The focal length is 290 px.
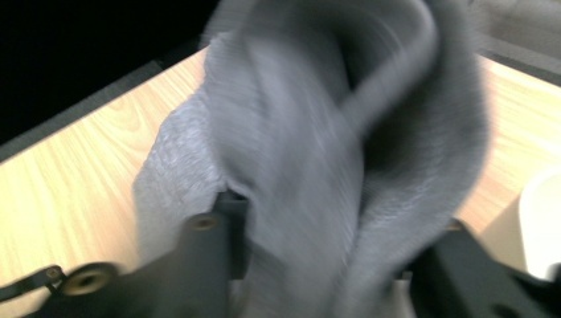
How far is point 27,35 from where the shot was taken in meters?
0.830

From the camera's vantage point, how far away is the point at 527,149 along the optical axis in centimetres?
25.6

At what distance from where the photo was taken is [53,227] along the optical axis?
0.263 meters

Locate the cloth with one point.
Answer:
(318, 151)

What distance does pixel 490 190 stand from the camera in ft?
0.781

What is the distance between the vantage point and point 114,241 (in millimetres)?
248

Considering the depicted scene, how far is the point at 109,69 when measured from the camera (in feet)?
3.612

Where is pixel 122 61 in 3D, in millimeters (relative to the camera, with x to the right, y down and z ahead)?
(-614, -377, 1115)

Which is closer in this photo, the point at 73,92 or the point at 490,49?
the point at 73,92

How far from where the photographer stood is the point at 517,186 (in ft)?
0.779

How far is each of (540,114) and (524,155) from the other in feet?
0.189

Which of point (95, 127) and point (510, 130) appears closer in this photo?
point (510, 130)

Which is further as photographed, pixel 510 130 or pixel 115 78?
pixel 115 78

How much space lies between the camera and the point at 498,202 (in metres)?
0.232

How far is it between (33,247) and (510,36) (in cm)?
178.9

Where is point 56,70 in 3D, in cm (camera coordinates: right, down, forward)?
(-75.3, -29.5, 96.0)

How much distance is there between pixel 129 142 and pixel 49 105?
1005mm
